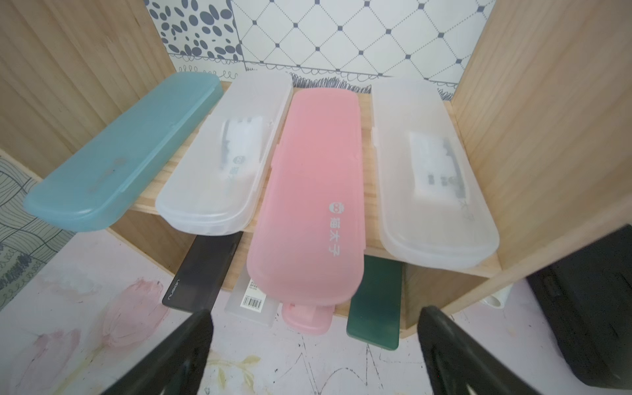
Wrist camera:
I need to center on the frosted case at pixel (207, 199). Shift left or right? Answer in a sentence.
To center on the frosted case at pixel (207, 199), the arm must translate left.
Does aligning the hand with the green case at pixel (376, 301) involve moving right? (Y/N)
Y
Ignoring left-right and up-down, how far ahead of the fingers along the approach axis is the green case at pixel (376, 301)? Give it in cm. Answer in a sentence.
The fingertips would draw level with the green case at pixel (376, 301) after a forward move of 15.8 cm.
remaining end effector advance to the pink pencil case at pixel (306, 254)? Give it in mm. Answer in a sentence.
Along the gripper's pointing direction, the pink pencil case at pixel (306, 254) lies ahead of the fingertips by 49 mm.
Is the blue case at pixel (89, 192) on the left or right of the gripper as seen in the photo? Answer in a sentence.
Measured against the claw, the blue case at pixel (89, 192) lies left.
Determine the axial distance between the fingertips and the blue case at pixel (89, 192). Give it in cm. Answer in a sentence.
Ignoring sideways offset, the blue case at pixel (89, 192) is ahead of the fingertips along the approach axis by 9.1 cm.
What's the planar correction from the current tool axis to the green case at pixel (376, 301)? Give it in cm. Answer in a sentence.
The alignment correction needed for the green case at pixel (376, 301) in the end effector's frame is 9.0 cm right and 18.3 cm down.
